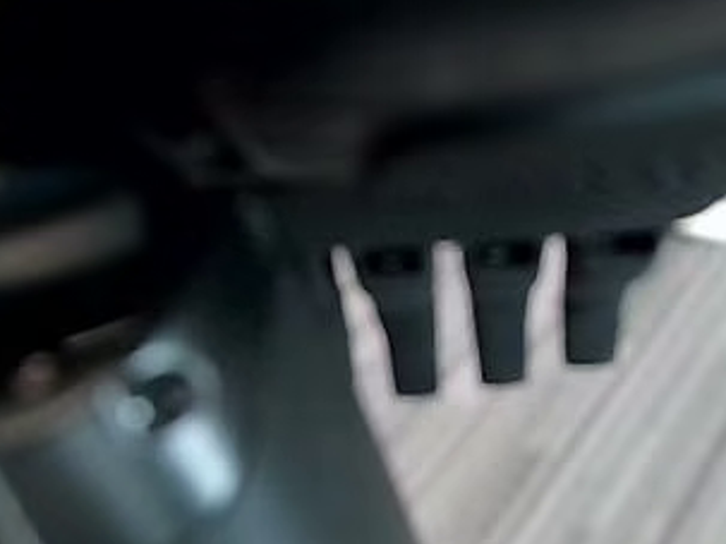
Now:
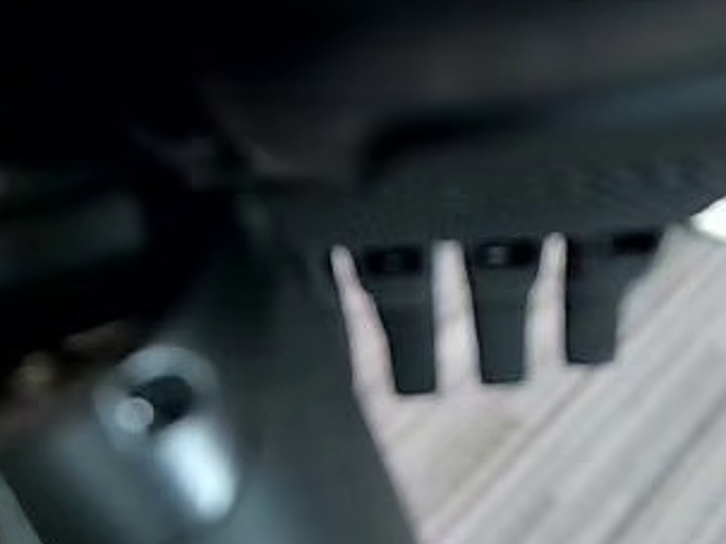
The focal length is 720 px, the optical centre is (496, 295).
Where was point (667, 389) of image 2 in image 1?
[685, 401]
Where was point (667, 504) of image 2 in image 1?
[703, 519]
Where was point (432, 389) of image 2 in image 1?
on the gripper
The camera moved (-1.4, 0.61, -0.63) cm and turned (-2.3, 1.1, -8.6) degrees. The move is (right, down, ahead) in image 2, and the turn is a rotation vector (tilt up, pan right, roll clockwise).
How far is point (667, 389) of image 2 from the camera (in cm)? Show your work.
In image 1: (685, 401)
Lens distortion: small
Corrected for the turn = (685, 401) rotated by (2.3, -1.1, 8.6) degrees = (654, 397)
Parallax in x = 654 - 667 = -13 px
Pixels from centre = 654 - 496 = 158 px
Depth = (focal length × move right - pixels from centre × move ahead) / parallax = (720 × (-1.4) - 158 × (-0.63)) / (-13) = (-1008 - (-99.54)) / (-13) = -908.46 / (-13) = 69.9 cm
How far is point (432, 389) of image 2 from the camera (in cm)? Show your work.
In image 1: it moves with the camera, so can't triangulate
Depth ≈ 12.9 cm
